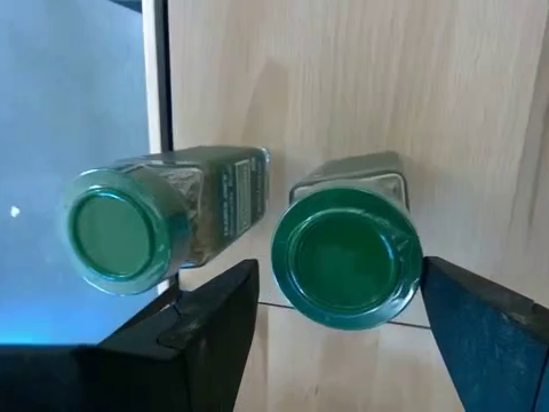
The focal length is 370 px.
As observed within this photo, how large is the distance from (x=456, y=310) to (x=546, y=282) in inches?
7.76

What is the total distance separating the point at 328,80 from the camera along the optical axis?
0.19 metres

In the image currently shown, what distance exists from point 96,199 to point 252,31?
127 millimetres

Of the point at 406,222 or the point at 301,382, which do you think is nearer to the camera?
the point at 406,222

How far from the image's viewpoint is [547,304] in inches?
8.87

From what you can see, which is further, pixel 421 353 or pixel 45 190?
pixel 45 190

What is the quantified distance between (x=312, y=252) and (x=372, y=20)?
0.14 meters

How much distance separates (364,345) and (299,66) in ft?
0.66

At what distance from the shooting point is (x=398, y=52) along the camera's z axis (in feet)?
0.59

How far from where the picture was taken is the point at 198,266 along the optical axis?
14.2 centimetres

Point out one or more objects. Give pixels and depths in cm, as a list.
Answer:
- shelf (478, 126): 17.7 cm
- green-lidded jar (345, 258): 10.3 cm

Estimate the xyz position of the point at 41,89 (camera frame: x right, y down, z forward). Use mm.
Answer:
(-638, -320, 1079)

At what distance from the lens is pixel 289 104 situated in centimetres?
20.1

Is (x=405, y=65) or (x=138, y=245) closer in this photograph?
(x=138, y=245)

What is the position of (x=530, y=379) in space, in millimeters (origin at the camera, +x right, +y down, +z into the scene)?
(42, 29, 57)

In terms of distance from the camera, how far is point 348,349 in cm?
27.5

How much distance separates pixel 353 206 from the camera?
100mm

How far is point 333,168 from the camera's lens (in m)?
0.17
